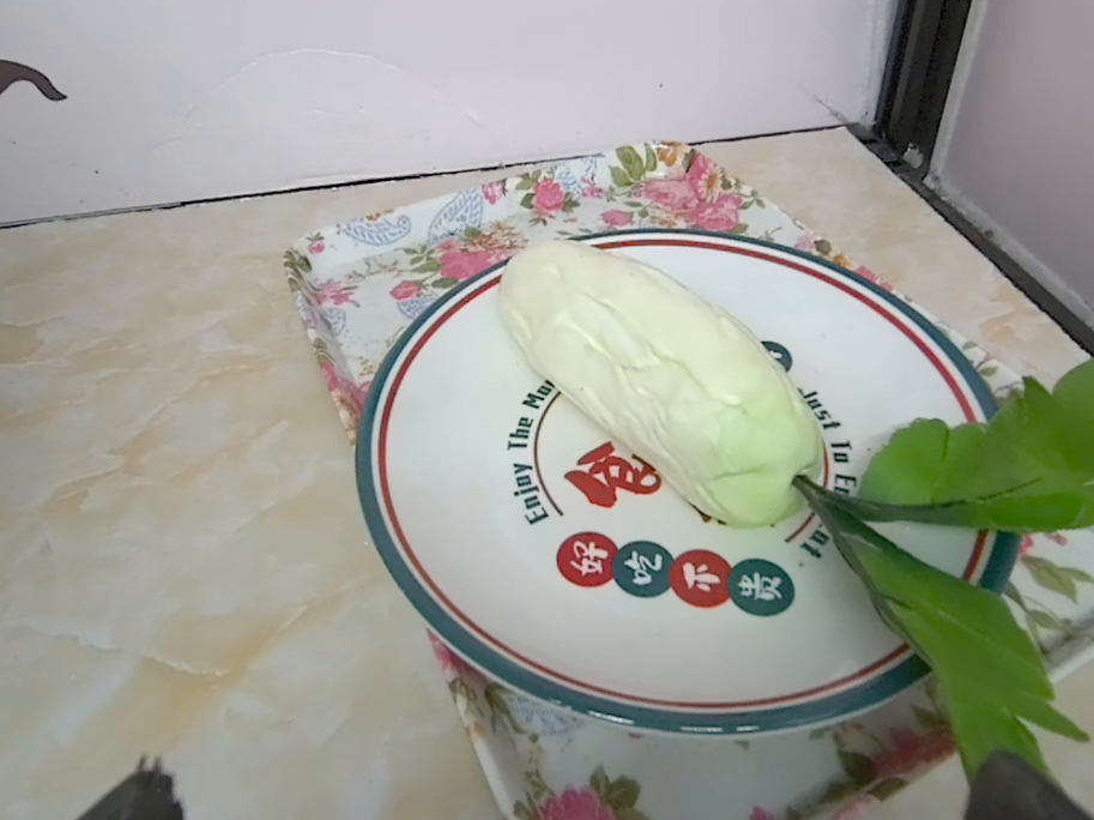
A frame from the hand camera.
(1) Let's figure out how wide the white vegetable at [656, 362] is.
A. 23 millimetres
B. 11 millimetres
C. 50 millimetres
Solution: C
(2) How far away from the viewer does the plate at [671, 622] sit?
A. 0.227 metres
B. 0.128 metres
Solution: A
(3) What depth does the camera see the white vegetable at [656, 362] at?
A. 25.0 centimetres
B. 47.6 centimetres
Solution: A
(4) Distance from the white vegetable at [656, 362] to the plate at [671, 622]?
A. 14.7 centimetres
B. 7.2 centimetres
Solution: B
